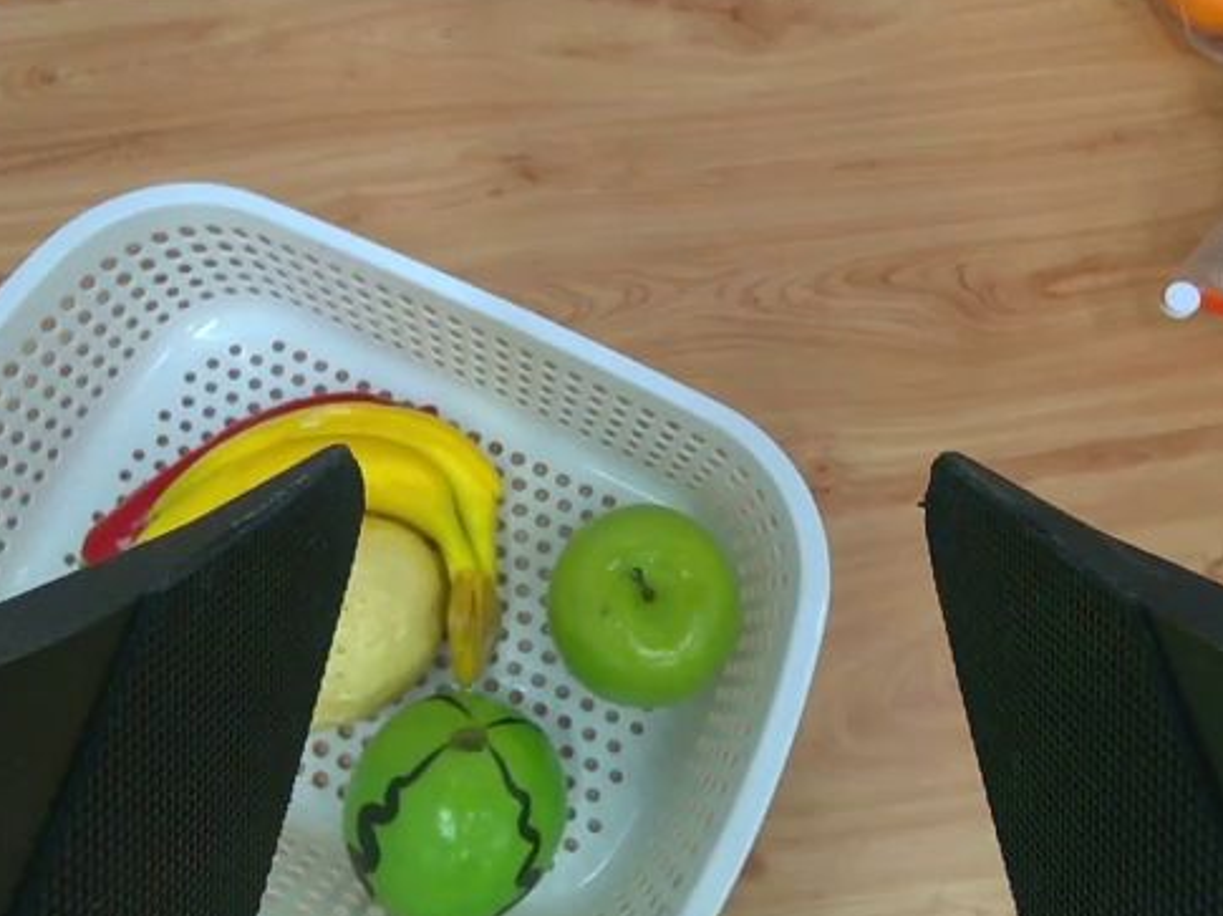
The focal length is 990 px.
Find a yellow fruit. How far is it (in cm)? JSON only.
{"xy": [389, 629], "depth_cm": 37.8}
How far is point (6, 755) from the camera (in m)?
0.066
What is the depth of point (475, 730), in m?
0.358
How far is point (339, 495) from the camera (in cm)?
13.7
